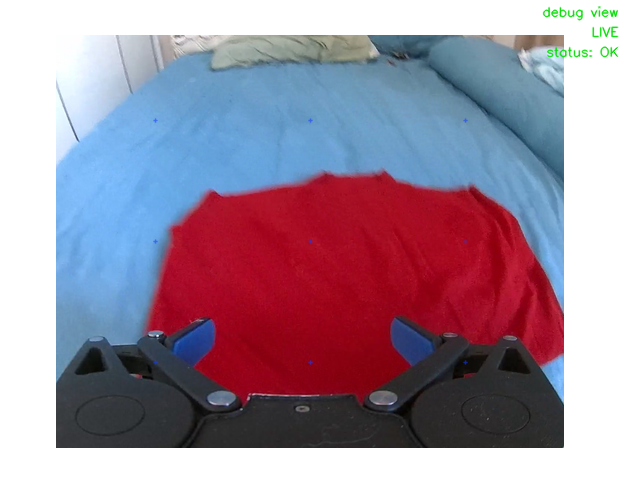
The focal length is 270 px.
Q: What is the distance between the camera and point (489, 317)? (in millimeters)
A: 224 mm
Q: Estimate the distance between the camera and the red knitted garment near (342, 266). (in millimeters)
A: 264 mm
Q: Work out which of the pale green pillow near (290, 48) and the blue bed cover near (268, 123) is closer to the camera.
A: The blue bed cover
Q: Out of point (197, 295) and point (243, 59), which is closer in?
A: Point (197, 295)
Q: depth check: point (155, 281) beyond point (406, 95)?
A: No
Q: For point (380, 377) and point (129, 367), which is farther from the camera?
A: Point (380, 377)
